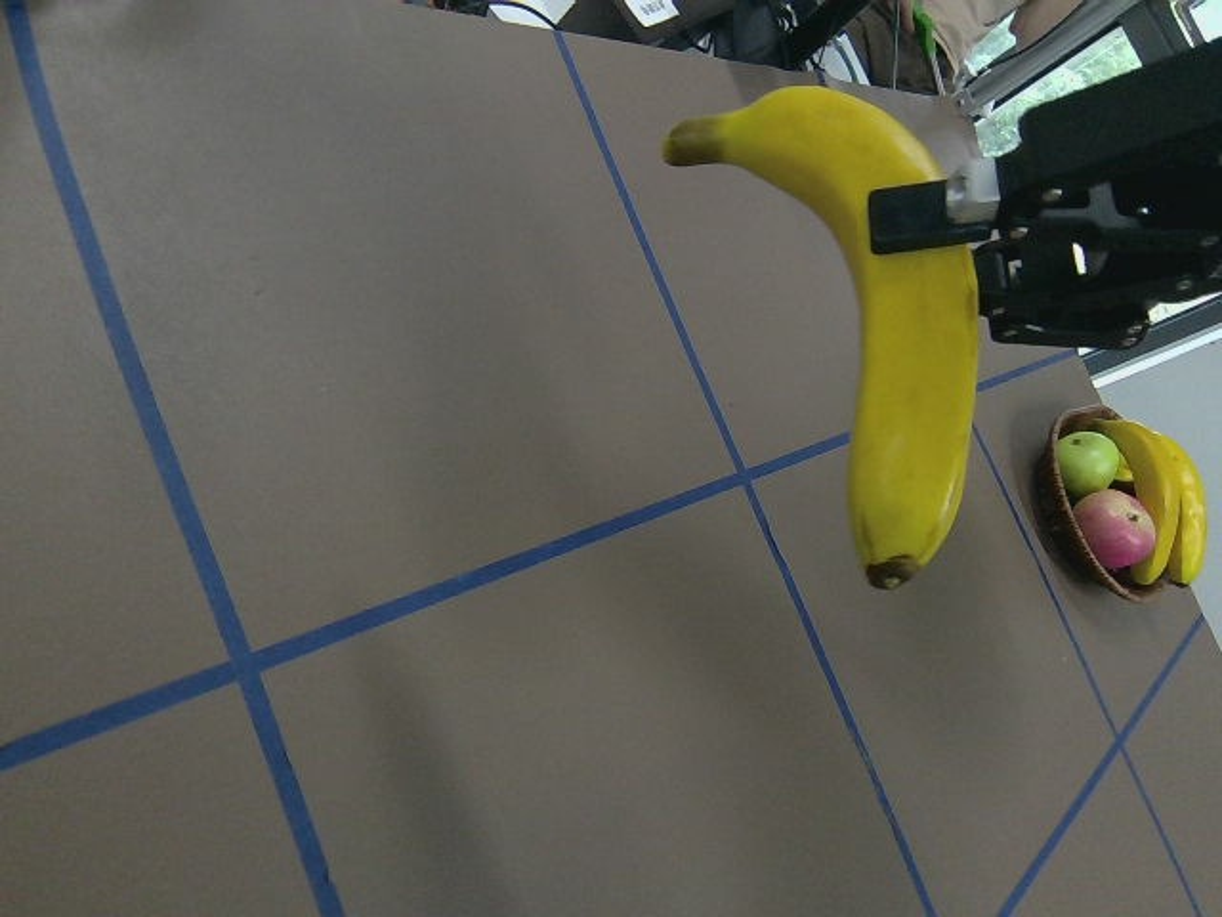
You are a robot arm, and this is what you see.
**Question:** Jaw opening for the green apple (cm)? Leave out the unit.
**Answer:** 6.5

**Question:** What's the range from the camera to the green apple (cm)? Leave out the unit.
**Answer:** 97.4

